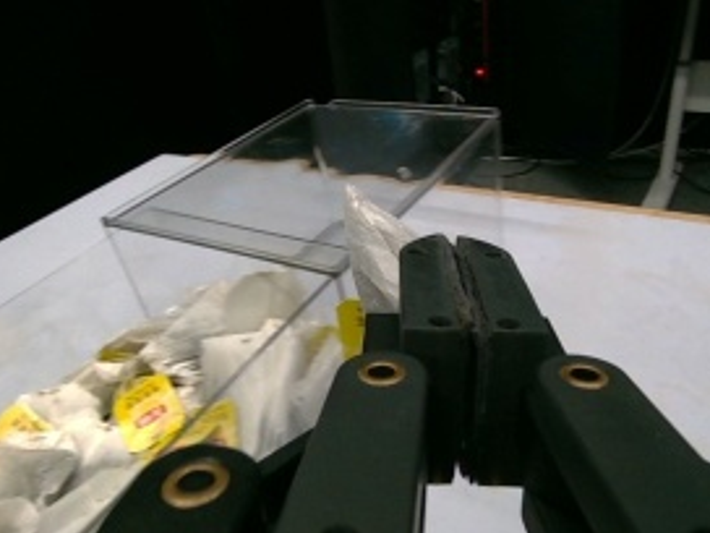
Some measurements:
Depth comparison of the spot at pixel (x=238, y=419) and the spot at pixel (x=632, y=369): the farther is the spot at pixel (x=632, y=369).
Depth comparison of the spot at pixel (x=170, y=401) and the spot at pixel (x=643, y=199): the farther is the spot at pixel (x=643, y=199).
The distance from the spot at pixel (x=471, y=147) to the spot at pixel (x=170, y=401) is 21 cm.
